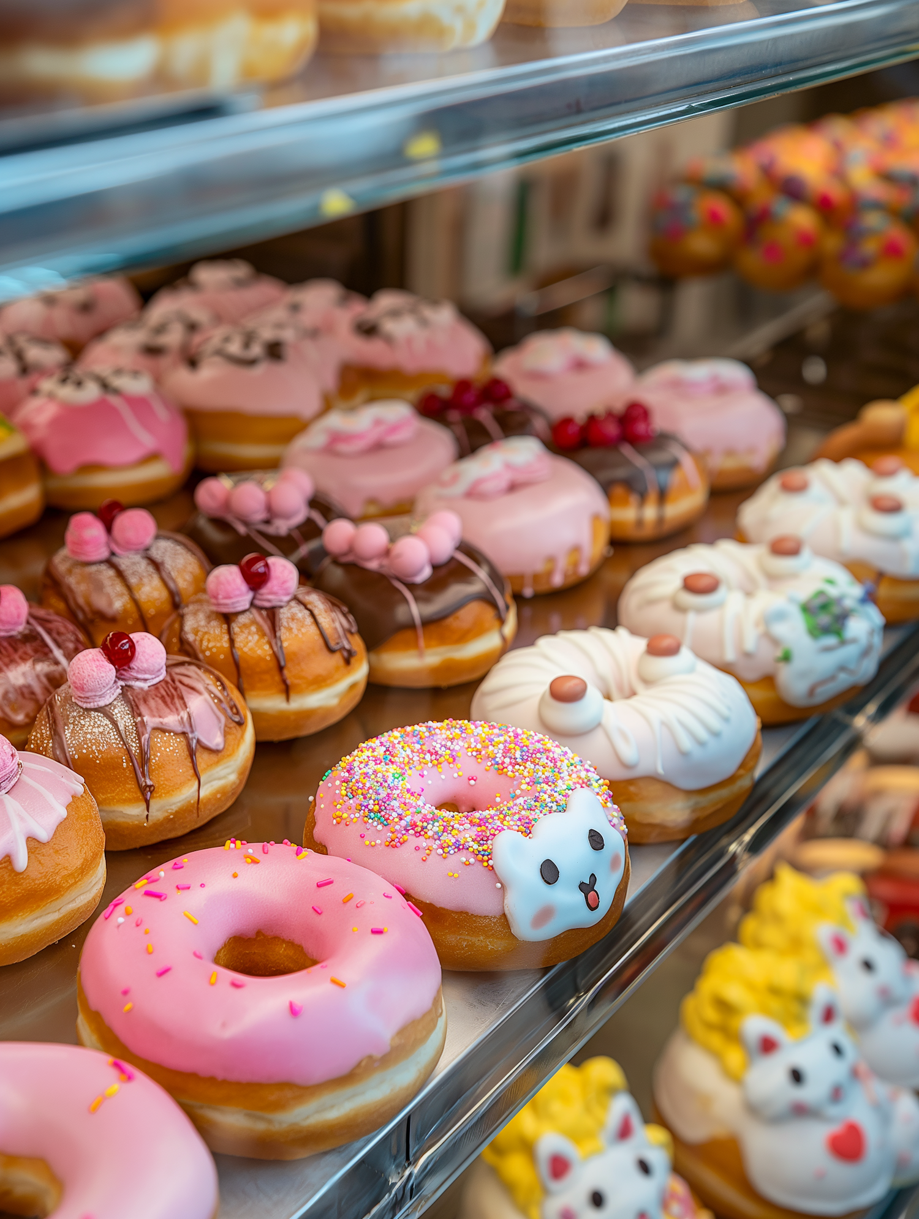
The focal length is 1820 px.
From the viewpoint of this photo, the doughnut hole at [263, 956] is 52.4 cm away.
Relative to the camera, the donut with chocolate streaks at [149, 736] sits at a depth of 57.6 cm.
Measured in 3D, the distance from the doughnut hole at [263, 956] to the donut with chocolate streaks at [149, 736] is 9.0 cm.
